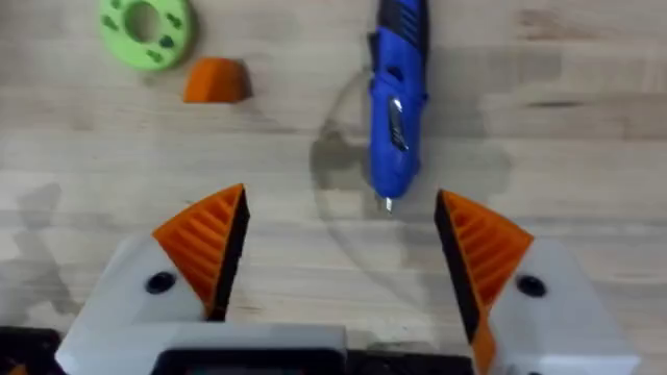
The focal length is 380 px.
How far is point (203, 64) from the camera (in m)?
0.326
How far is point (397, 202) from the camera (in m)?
0.399
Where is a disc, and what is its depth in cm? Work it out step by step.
Position in the image: (147, 29)
Opposite edges: (102, 35), (193, 35)
Size in the image = 193 − 102 = 91 px
Real size ≈ 8.8 cm
Depth = focal length × real size / size in the image = 380 × 8.8 / 91 = 36.7 cm
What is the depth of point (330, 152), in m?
0.393
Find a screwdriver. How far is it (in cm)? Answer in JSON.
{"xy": [397, 99], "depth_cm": 33.6}
